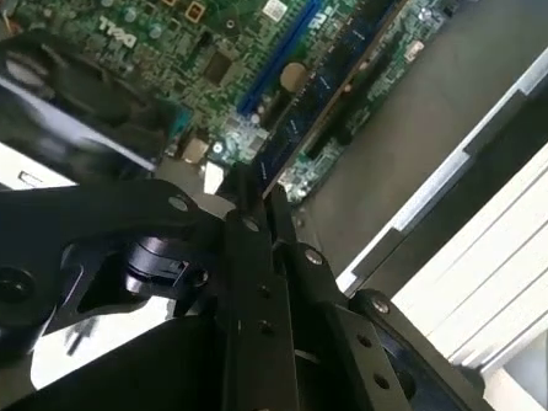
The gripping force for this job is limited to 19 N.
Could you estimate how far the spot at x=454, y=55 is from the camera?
Close to 30.9 centimetres.

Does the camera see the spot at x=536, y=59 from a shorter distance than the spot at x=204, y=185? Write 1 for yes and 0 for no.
1

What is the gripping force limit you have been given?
The gripping force limit is 19 N.

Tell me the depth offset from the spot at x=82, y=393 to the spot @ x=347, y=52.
The spot @ x=347, y=52 sits 8.3 centimetres further back.

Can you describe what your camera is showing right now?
My black gripper reaches up from the bottom of the view toward a green circuit board covered in small components. The board has a bright blue slot with a long dark strip beside it. To the right are a plain grey surface and a white ridged panel.

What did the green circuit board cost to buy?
I can't tell from the photo.

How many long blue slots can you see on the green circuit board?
One blue slot.

